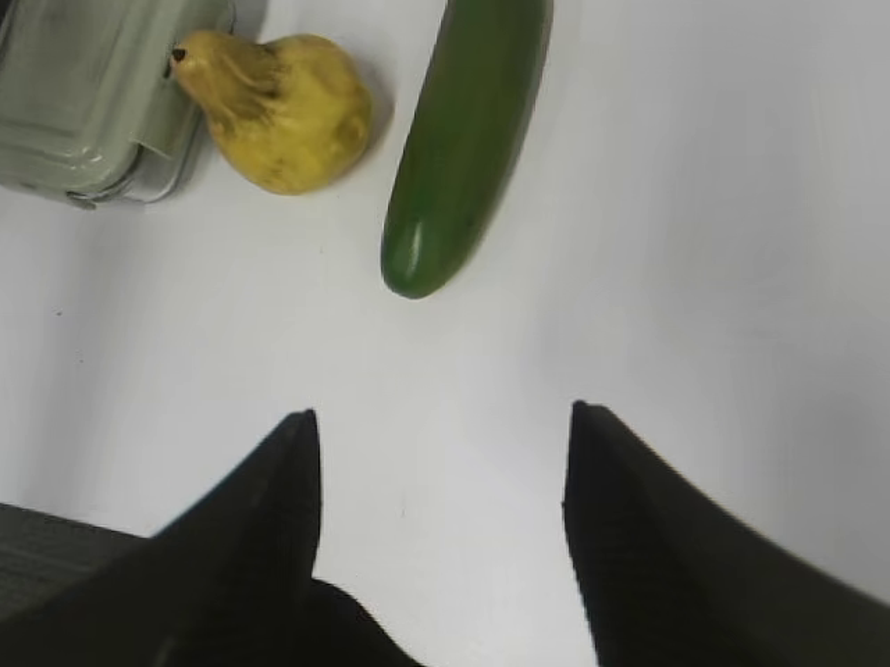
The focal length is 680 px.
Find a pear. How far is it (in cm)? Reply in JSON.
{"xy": [285, 117], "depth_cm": 29.0}
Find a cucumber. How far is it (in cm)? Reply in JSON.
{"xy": [466, 139], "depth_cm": 29.2}
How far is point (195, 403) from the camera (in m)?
0.341
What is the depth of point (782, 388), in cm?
27.6
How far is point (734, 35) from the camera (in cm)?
30.8
